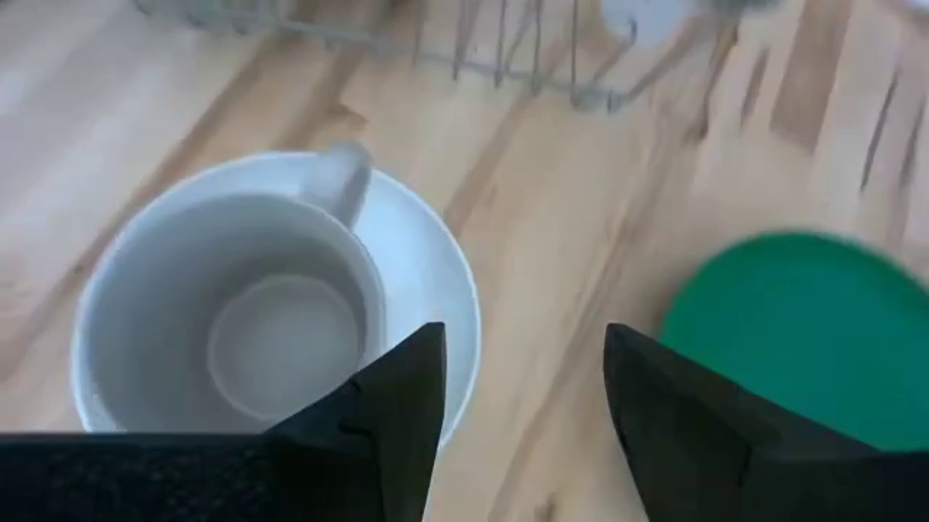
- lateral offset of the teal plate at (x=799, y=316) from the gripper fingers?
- 21.4 cm to the right
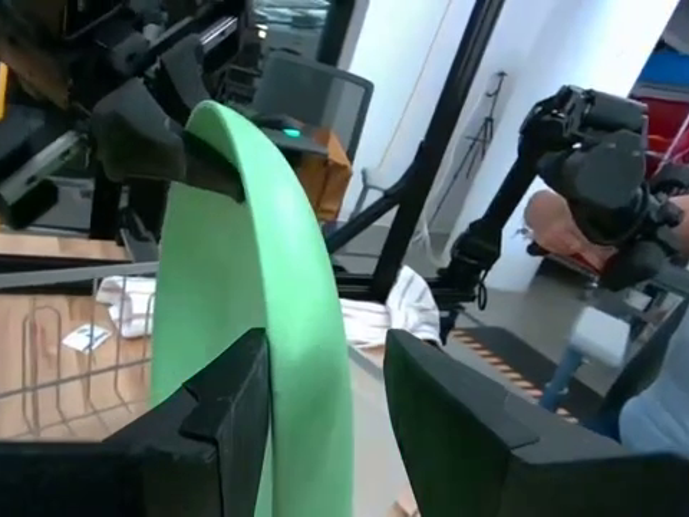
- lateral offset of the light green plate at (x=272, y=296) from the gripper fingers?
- 1.1 cm to the left
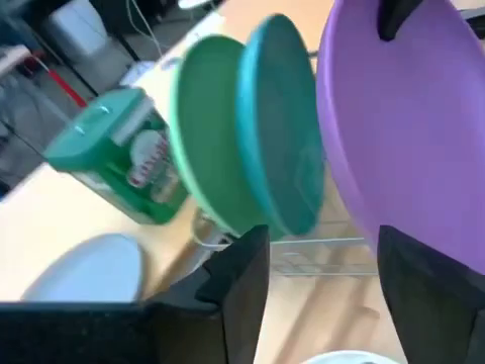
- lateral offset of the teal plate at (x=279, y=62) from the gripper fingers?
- 1.8 cm to the left
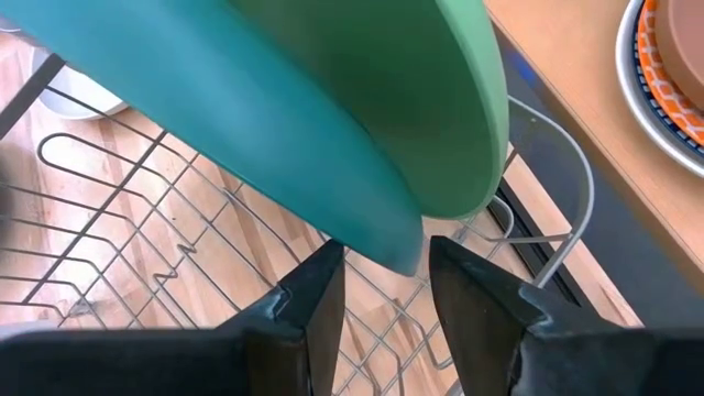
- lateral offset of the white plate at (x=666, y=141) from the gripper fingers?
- 21.2 cm to the right
